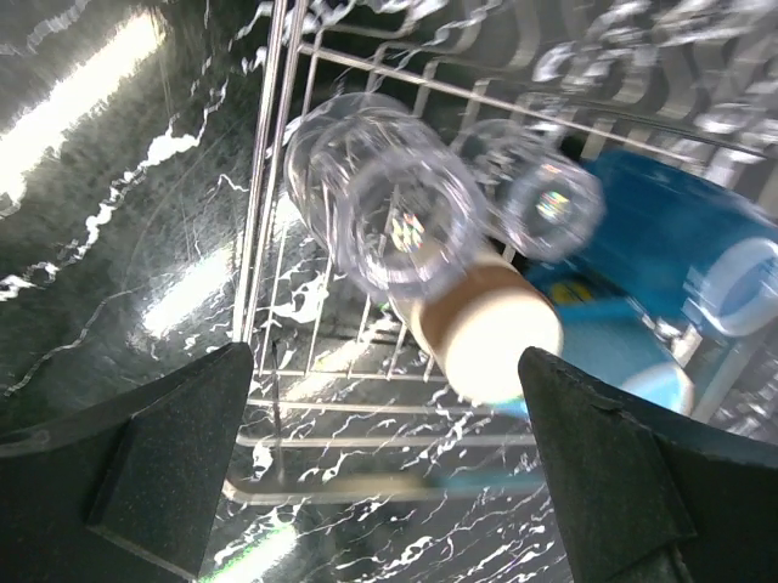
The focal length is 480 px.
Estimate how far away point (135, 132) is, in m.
0.249
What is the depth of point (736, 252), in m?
0.216
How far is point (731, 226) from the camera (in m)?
0.218
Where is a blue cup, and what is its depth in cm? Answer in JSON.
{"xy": [687, 248], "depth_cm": 22.6}
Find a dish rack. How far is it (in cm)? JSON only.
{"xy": [426, 57], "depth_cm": 27.2}
